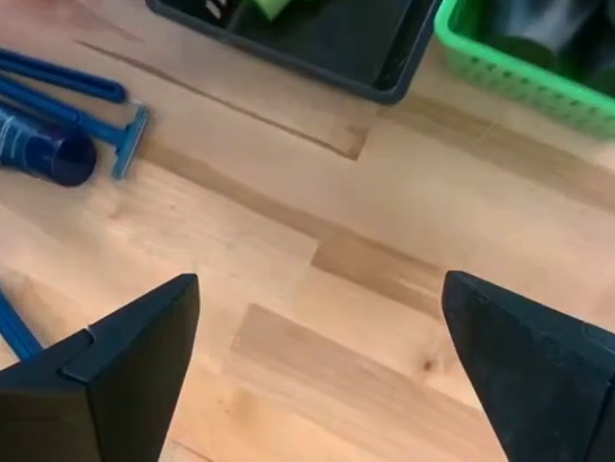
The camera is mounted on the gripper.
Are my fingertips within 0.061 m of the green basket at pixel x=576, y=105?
No.

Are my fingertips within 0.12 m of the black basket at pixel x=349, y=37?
No.

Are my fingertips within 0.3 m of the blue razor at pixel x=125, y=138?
Yes.

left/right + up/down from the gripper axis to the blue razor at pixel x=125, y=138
Left 0.097 m and up 0.020 m.

